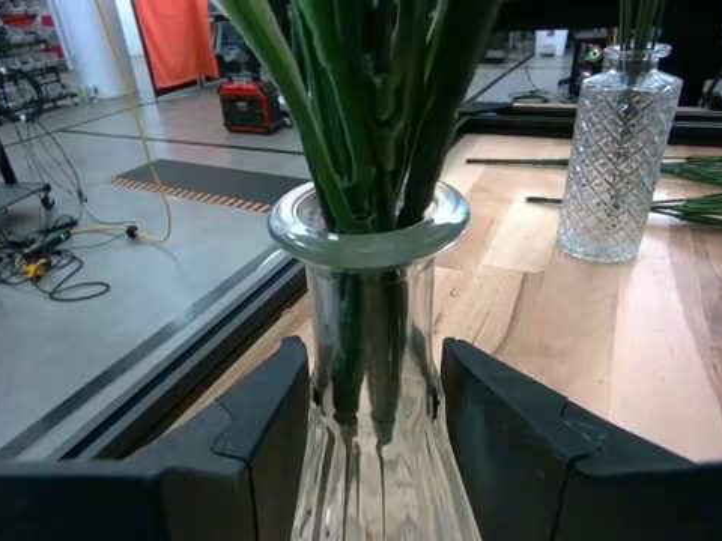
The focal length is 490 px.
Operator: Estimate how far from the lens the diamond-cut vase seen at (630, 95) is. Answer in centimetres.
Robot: Roughly 28.5 cm from the viewpoint.
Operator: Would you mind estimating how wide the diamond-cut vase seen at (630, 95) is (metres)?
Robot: The diamond-cut vase seen at (630, 95): about 0.054 m.
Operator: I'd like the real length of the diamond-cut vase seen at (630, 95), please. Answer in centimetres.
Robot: Estimated 13.0 cm.
